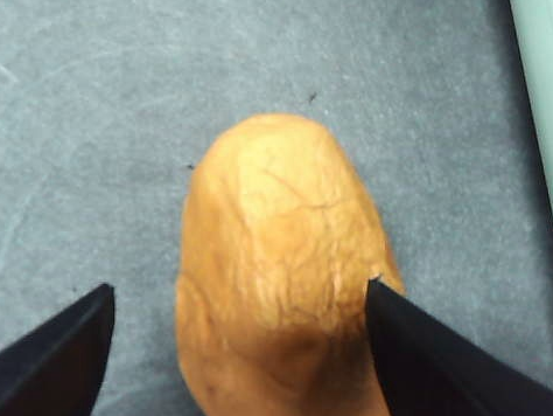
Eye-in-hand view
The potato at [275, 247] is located 1.6 cm from the end effector's fingertips.
